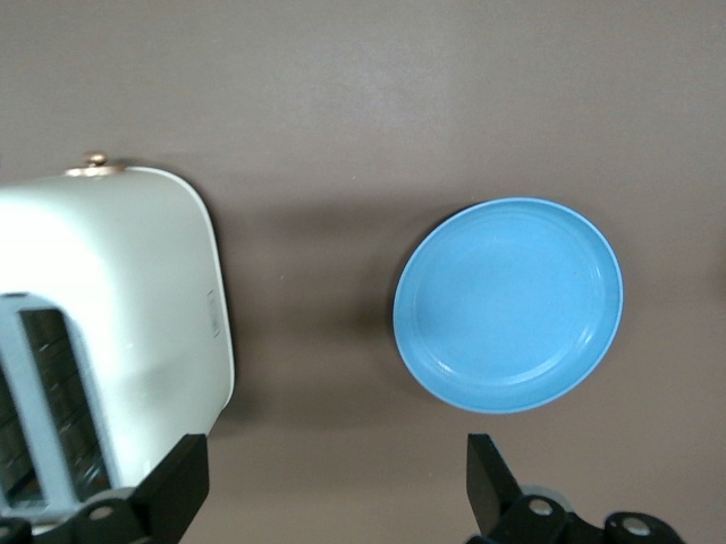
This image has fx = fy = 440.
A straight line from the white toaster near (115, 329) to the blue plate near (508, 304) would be 30.8 cm long.
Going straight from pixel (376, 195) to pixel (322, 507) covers 33.2 cm.
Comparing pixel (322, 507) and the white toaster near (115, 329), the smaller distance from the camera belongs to the white toaster near (115, 329).
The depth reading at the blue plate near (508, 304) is 39.6 cm.
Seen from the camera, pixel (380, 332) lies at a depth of 40.7 cm.
